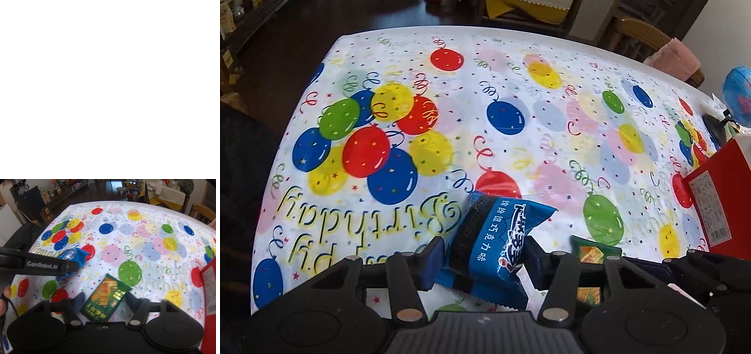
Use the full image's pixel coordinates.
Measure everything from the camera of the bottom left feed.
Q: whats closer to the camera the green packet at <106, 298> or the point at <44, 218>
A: The green packet at <106, 298>.
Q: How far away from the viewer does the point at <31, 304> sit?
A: 17.3 cm.
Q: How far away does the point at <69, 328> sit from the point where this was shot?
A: 5.2 cm.
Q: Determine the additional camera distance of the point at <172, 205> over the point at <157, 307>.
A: 111.3 cm.
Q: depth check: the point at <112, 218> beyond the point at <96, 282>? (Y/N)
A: Y.
